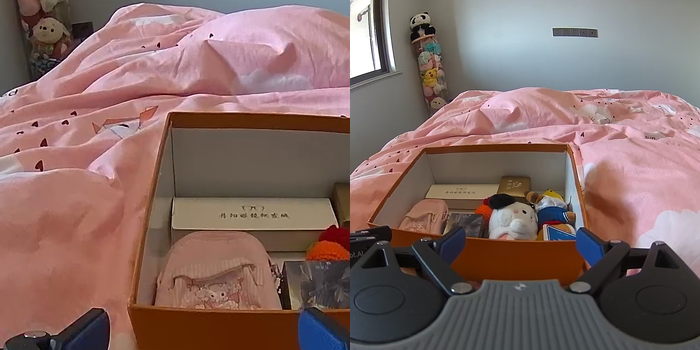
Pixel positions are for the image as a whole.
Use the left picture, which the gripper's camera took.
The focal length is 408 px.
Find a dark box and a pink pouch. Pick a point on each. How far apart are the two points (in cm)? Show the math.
Dark box: at (325, 285), depth ≈ 27.4 cm
Pink pouch: at (216, 277), depth ≈ 27.5 cm
Offset across the image ≈ 7.6 cm
Depth offset = 27.5 - 27.4 = 0.1 cm
Total distance = √(offset across the image² + depth offset²) = √(7.6² + 0.1²) = 7.6 cm
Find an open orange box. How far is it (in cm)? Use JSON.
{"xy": [230, 345], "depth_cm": 20.6}
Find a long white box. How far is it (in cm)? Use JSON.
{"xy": [252, 217], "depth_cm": 36.5}
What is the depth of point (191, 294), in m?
0.265
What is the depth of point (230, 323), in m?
0.194
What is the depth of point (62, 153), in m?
0.413
